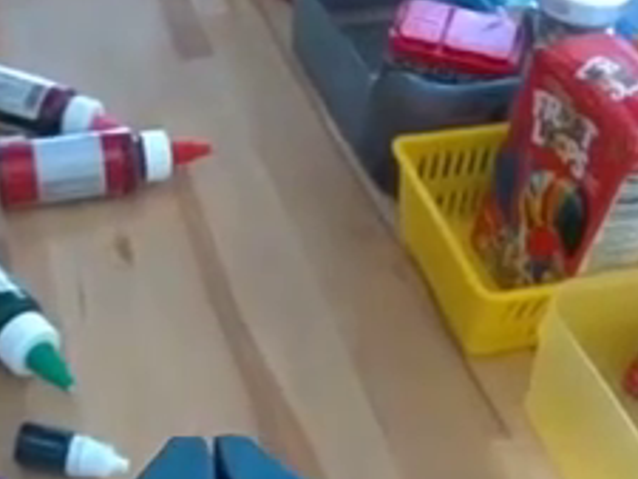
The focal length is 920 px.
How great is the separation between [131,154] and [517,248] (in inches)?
7.96

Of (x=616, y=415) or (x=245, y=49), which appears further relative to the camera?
(x=245, y=49)

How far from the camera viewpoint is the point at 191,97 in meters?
0.585

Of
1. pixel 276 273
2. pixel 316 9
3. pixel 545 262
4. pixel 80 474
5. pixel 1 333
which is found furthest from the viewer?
pixel 316 9

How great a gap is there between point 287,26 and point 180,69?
0.302ft

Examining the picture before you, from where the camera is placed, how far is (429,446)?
41.9cm

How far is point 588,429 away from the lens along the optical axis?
1.292 feet

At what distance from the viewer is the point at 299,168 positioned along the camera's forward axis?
547 mm

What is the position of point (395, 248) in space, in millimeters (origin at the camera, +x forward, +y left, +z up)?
(509, -38, -5)

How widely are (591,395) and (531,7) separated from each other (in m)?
0.230

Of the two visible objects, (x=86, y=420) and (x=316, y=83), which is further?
(x=316, y=83)

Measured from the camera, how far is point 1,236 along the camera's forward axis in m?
0.474

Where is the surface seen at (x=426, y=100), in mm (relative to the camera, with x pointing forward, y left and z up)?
(486, -50, 68)

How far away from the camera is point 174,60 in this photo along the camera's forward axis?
2.004 feet

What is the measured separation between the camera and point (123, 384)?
418 millimetres

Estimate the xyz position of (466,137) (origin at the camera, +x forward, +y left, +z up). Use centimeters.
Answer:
(48.9, -7.0, 5.0)

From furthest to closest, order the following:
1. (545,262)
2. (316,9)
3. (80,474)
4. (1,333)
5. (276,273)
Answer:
(316,9)
(276,273)
(545,262)
(1,333)
(80,474)

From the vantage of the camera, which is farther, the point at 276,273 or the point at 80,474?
the point at 276,273

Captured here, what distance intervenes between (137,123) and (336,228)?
0.466 feet

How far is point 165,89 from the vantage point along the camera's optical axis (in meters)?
0.587

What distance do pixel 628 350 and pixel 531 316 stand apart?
55mm

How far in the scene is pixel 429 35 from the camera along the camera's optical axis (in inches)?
19.70
